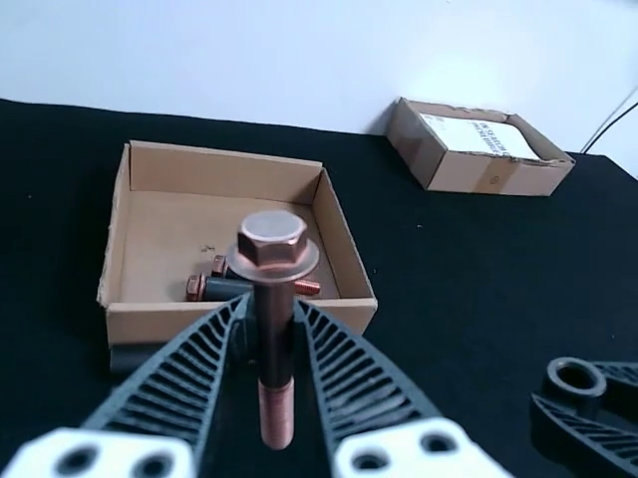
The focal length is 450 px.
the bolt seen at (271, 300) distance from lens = 11 cm.
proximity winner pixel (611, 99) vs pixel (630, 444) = Pixel (630, 444).
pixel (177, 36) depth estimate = 53 cm.
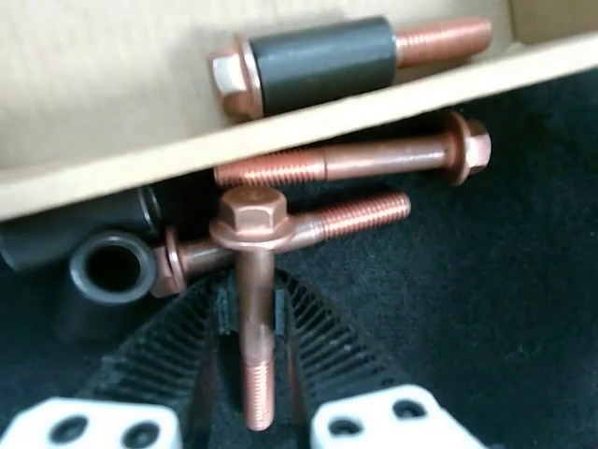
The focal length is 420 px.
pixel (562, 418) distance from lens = 17 cm.
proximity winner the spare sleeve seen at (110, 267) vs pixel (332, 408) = Pixel (332, 408).
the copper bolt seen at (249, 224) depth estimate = 11 cm.
